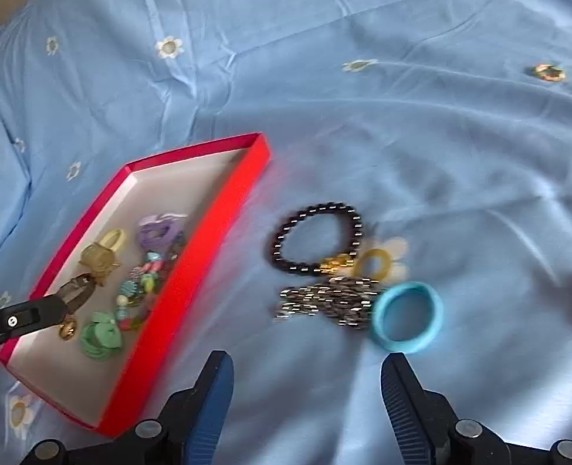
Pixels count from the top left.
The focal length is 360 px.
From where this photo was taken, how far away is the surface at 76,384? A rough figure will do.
around 0.23 meters

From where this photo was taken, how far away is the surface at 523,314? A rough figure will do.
around 0.14 meters

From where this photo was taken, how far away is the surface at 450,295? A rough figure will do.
around 0.16 meters

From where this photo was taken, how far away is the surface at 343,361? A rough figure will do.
around 0.16 meters

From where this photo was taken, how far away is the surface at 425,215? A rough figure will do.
around 0.21 meters

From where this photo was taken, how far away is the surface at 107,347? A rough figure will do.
around 0.23 meters

